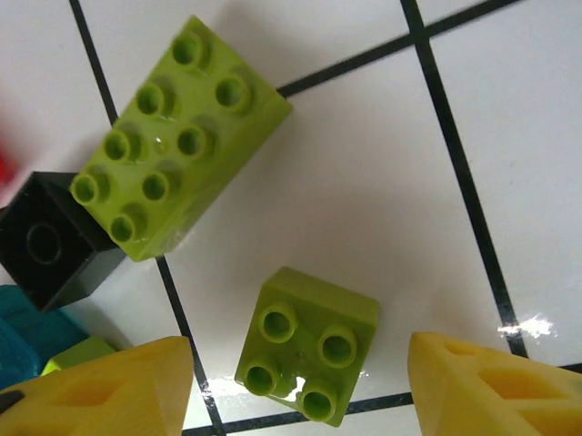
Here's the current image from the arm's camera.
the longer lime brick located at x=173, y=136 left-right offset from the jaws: left by 34 mm
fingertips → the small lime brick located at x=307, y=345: 3 mm
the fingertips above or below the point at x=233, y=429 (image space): above
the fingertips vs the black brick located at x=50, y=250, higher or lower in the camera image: lower
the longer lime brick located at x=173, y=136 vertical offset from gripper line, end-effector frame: up by 50 mm
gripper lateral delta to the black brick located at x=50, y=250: left by 76 mm
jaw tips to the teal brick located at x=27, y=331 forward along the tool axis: 21 mm
